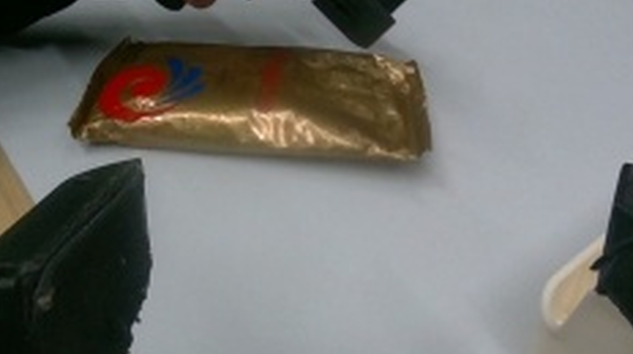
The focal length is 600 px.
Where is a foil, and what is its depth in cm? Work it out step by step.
Pixel: (189, 96)
Edge pixels: (84, 91), (425, 108)
Size in the image = sqrt((425 - 84)^2 + (108 - 91)^2) = 341 px
Real size ≈ 19.7 cm
Depth = focal length * real size / size in the image = 600 * 19.7 / 341 = 34.7 cm
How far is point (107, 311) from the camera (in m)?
0.078
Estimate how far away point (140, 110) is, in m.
0.324
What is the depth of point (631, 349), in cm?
16.8
